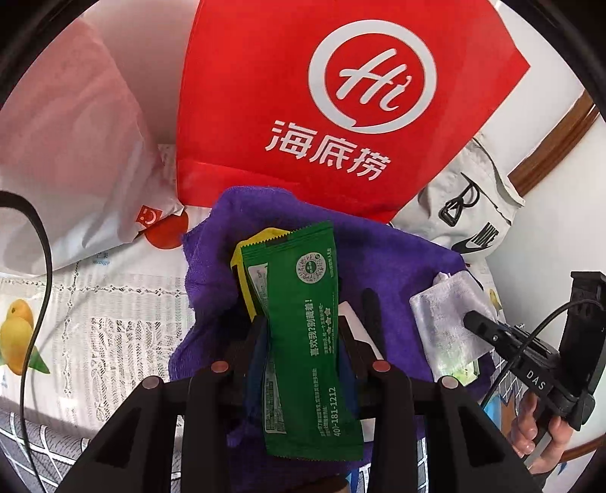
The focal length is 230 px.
2.6 in: is the red bag seen at (288, 102) farther than that from the camera?

Yes.

How far into the scene is the green packet seen at (307, 334), counting from the camera?

4.2 in.

closer one? the spot at pixel (111, 180) / the purple towel seen at (398, 258)

The spot at pixel (111, 180).

How far is the spot at pixel (216, 118) located from the purple towel seen at (398, 258)?

9.3 in.

How far is the spot at pixel (459, 430) from where the picture was taken?

1.7 in.

Estimate the camera's range to the spot at pixel (236, 160).

6.2 in.

Tell me the distance from the camera to the spot at pixel (178, 286).

6.3 in.

